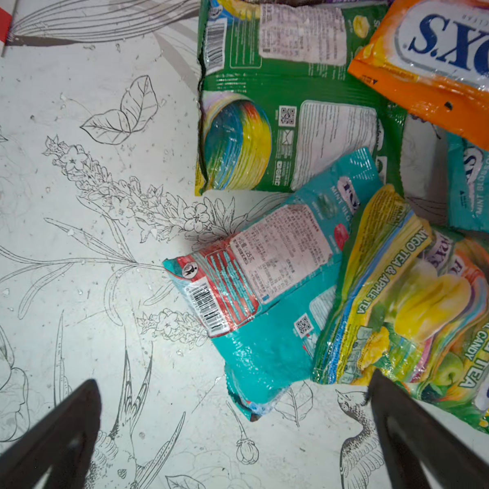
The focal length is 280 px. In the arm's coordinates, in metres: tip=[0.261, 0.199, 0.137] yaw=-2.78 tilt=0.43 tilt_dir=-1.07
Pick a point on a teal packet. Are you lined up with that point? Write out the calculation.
Teal packet: pixel (256, 284)
Spot straight below the gripper: (239, 316)
Error right in the image ≈ 0.011 m
Error up in the image ≈ 0.020 m
Image right, in the arm's axes = (cos(yaw), sin(yaw)) = (cos(-2.78), sin(-2.78)) = (-0.935, -0.354)
Image up, in the arm's axes = (-sin(yaw), cos(yaw)) = (0.354, -0.935)
Move = error right × image right + error up × image up = 0.011 × (-0.935, -0.354) + 0.020 × (0.354, -0.935) = (-0.003, -0.023) m
Target = tip + move = (0.261, 0.199) + (-0.003, -0.023) = (0.258, 0.176) m
Distance to move = √((-0.003)² + (-0.023)²) = 0.023 m
Lined up (within 0.02 m)? 0.023 ≥ 0.02, so no
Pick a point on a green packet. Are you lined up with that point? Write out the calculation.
Green packet: pixel (446, 314)
Spot straight below the gripper: (239, 316)
Error right in the image ≈ 0.133 m
Error up in the image ≈ 0.001 m
Image right, in the arm's axes = (cos(yaw), sin(yaw)) = (cos(-2.78), sin(-2.78)) = (-0.935, -0.354)
Image up, in the arm's axes = (-sin(yaw), cos(yaw)) = (0.354, -0.935)
Move = error right × image right + error up × image up = 0.133 × (-0.935, -0.354) + 0.001 × (0.354, -0.935) = (-0.124, -0.048) m
Target = tip + move = (0.261, 0.199) + (-0.124, -0.048) = (0.137, 0.151) m
Distance to move = √((-0.124)² + (-0.048)²) = 0.133 m
Lined up (within 0.02 m)? 0.133 ≥ 0.02, so no
